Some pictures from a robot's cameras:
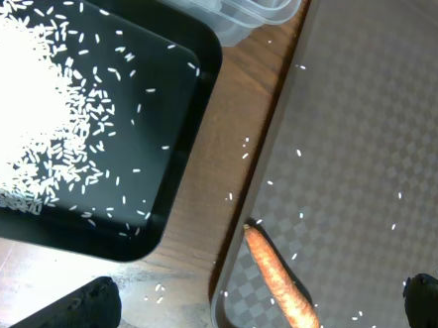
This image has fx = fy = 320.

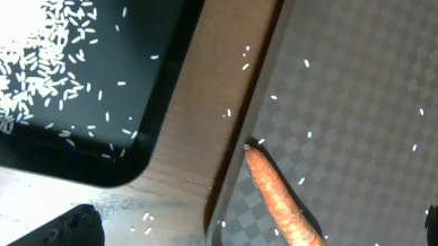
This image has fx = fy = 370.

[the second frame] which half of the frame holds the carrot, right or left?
right

